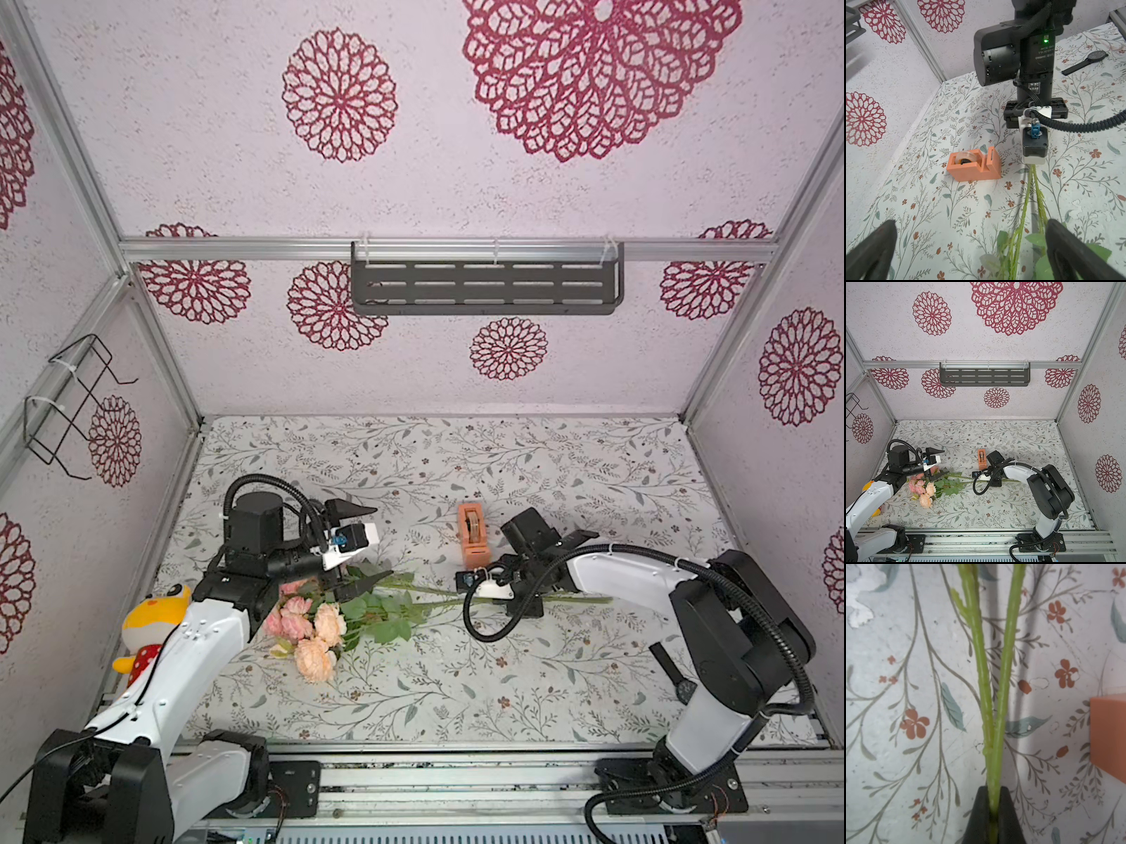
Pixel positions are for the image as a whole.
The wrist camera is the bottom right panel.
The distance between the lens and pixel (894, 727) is 9.5 centimetres.
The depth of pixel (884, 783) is 9.8 centimetres.
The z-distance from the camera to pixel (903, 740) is 9.7 centimetres.
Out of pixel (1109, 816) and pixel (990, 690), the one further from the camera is pixel (1109, 816).
